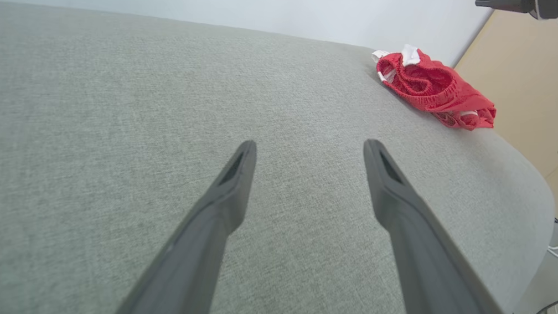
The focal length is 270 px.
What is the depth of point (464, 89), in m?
0.361
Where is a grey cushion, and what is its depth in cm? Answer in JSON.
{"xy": [111, 103], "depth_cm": 17.5}
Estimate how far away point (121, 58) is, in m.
0.216
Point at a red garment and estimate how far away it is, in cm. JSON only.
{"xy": [426, 82], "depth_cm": 36.2}
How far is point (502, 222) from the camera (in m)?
0.275
